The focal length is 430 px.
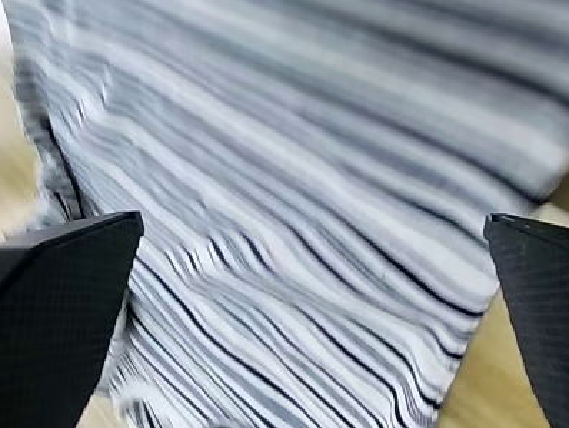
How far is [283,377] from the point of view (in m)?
0.215

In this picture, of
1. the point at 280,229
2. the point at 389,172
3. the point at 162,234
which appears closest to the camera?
the point at 389,172

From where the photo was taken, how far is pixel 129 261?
102 millimetres

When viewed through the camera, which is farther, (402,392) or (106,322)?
(402,392)

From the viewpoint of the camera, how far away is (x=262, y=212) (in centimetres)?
17.6

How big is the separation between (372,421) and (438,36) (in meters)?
0.148

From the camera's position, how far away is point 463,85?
0.102 meters

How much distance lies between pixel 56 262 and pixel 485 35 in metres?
0.098

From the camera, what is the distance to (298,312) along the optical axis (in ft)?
0.614

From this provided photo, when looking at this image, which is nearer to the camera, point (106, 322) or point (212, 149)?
point (106, 322)

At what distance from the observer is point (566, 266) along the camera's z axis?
66mm

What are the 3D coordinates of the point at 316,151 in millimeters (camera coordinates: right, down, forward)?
(11, -21, 141)

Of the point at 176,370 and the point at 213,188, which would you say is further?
the point at 176,370

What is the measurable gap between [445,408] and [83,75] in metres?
0.232

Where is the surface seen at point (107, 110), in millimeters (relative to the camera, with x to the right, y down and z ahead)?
(-91, -54, 235)

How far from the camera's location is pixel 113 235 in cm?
9.4

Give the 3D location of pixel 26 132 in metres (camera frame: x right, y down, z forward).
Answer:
(-0.180, -0.058, 0.323)

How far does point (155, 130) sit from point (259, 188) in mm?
71

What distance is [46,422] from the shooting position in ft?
0.228

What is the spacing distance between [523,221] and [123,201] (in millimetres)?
234

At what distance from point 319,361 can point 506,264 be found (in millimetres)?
119

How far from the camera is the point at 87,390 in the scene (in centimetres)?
8.6

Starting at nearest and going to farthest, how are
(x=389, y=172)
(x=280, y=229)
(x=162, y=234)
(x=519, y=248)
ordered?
(x=519, y=248) < (x=389, y=172) < (x=280, y=229) < (x=162, y=234)
